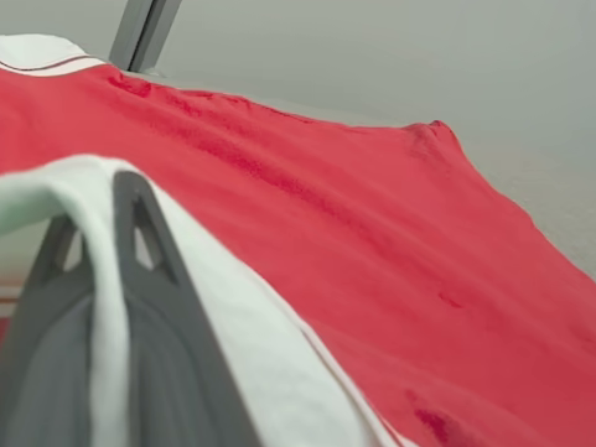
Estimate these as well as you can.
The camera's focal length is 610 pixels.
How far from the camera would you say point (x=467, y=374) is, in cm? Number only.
30.1
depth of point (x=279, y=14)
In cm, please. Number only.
74.9
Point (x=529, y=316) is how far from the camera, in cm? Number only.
35.7
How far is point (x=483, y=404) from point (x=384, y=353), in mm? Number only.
44
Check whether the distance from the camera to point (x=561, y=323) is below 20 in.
yep
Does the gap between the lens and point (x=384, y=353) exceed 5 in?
yep
